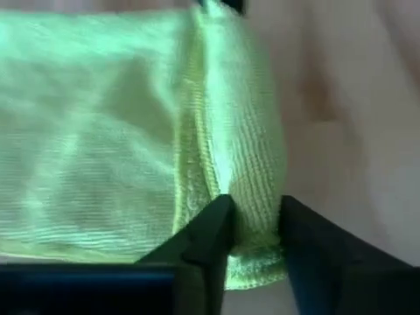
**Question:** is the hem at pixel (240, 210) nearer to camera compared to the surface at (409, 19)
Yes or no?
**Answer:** yes

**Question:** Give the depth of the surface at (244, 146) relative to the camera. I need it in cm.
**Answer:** 10.4 centimetres

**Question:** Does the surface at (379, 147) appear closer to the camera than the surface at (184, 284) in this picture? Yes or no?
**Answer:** no

